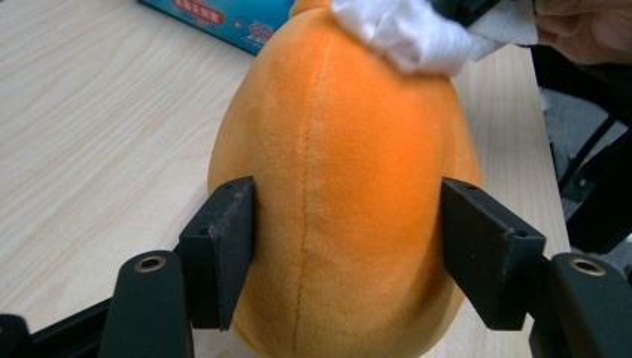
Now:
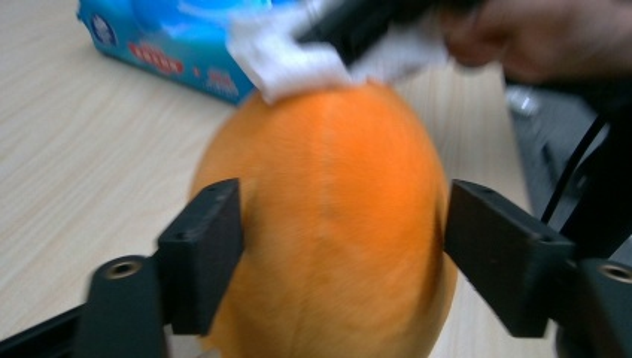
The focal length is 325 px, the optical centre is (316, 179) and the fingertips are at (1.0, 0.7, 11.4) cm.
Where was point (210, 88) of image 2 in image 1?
[249, 45]
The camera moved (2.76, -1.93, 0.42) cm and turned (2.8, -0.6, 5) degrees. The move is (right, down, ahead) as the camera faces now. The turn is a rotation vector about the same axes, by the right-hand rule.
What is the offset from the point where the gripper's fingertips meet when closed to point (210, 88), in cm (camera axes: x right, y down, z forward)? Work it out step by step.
Same point in image 1: (249, 45)
Lens distortion: small
Corrected for the turn = (249, 45) rotated by (-2.8, 0.6, -5) degrees = (243, 70)
Shift in x = 243 − 210 = 33 px
Pixels from centre = 243 − 316 = -73 px
Depth = (focal length × move right − pixels from centre × move ahead) ÷ shift = (325 × 2.76 − (-73) × 0.42) ÷ 33 = (897 − (-30.66)) ÷ 33 = 927.66 ÷ 33 = 28.1 cm
Right of the camera = (x − centre x) × depth ÷ focal length = (210 − 316) × 28.1 ÷ 325 = -9.2 cm
Down from the camera = (y − centre y) × depth ÷ focal length = (88 − 179) × 28.1 ÷ 325 = -7.9 cm
From the fingertips = (right, down, depth) − fingertips = (-9.2, -7.9, 28.1) − (1.0, 0.7, 11.4) = (-10.2, -8.6, 16.7) cm
Is that point where the fingertips would close? no
